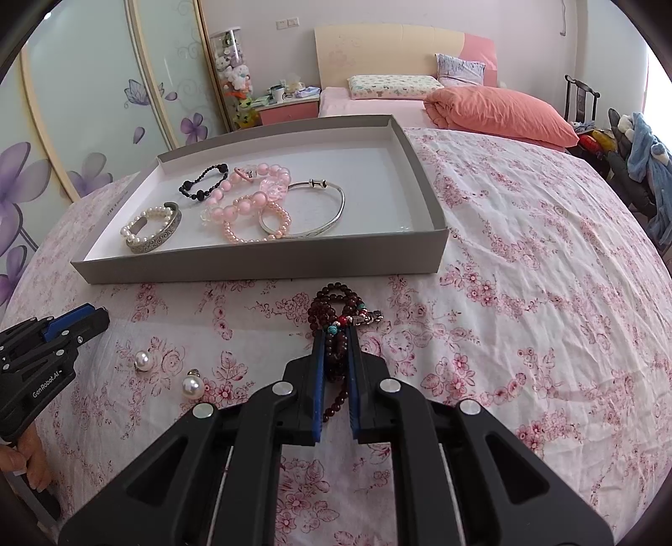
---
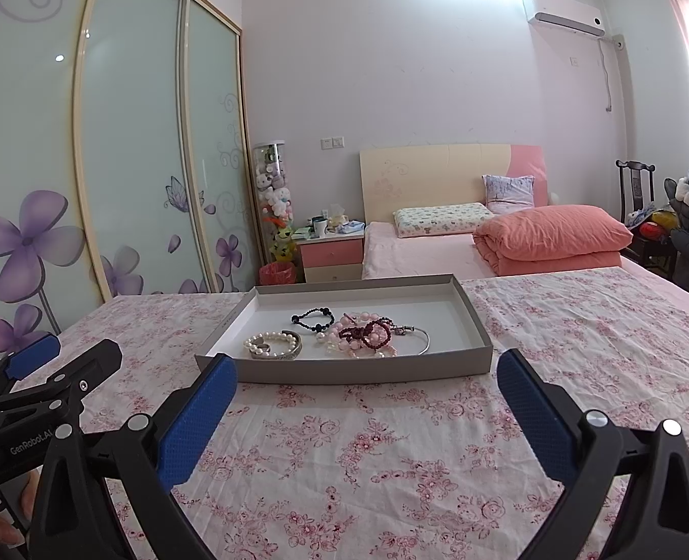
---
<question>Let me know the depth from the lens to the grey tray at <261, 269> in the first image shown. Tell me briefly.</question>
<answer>About 14.7 centimetres from the camera.</answer>
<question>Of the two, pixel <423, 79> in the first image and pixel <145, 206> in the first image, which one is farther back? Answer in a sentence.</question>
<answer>Pixel <423, 79> in the first image is further.</answer>
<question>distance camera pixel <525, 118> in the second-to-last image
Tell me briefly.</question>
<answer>Depth: 71.8 centimetres.</answer>
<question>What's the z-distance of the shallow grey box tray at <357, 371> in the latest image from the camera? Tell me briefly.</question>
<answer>Roughly 29.9 centimetres from the viewpoint.</answer>
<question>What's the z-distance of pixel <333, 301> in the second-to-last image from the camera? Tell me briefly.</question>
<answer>Estimated at 14.3 centimetres.</answer>
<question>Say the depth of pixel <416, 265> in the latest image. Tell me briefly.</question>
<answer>Approximately 145.4 centimetres.</answer>
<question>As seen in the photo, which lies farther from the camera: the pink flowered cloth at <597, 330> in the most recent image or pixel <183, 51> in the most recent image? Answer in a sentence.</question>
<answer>I think pixel <183, 51> in the most recent image.</answer>
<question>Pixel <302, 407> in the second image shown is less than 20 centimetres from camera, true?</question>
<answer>No</answer>
